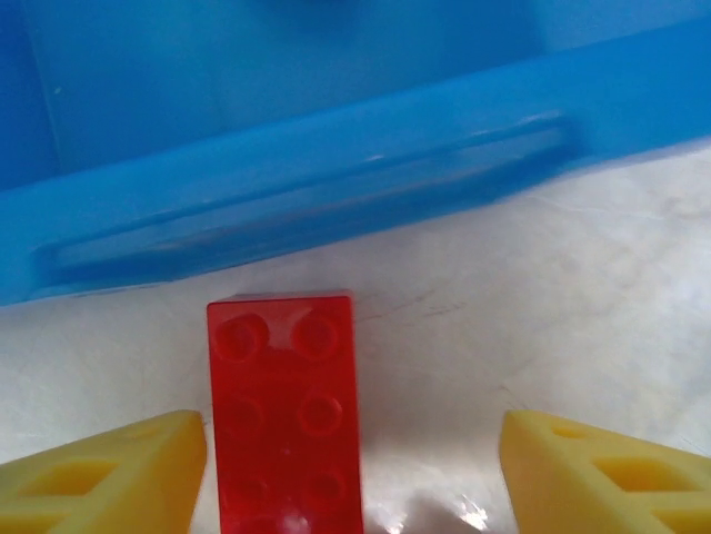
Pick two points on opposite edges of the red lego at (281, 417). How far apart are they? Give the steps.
Physical size ≈ 3.1 cm
Edges: (214, 421), (356, 413)
Apparent size = √((356 − 214)² + (421 − 413)²) = 142 px
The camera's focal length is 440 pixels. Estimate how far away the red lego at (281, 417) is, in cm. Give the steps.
Depth = focal length × physical size / apparent size = 440 × 3.1 / 142 = 9.6 cm
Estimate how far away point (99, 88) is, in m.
0.110
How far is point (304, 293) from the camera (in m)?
0.112
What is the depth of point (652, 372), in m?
0.111
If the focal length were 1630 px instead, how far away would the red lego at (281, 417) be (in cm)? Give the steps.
Depth = focal length × physical size / apparent size = 1630 × 3.1 / 142 = 35.6 cm
